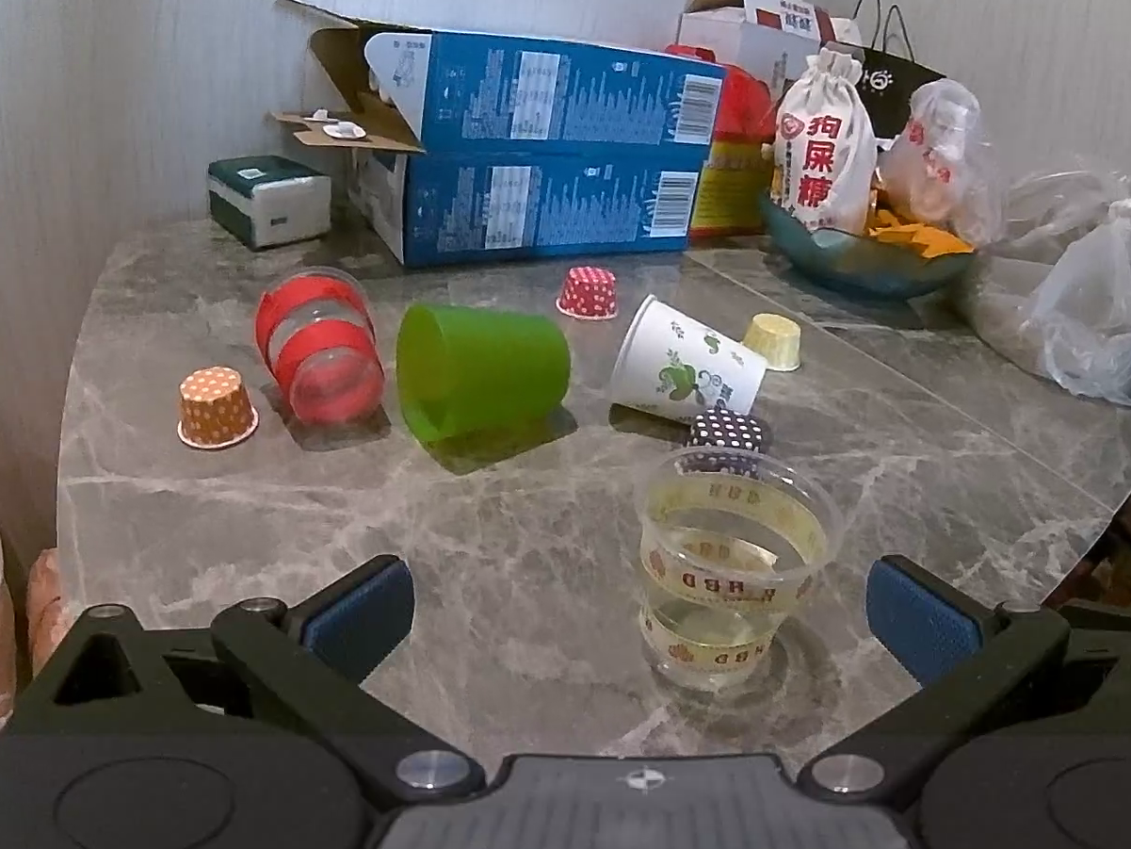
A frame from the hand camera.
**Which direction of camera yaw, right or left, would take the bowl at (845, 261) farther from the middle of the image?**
left

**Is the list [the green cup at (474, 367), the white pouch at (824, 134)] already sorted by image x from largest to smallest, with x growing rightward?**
no

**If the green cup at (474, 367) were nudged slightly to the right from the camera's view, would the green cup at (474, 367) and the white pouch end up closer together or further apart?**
closer together

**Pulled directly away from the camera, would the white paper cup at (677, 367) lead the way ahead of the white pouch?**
no

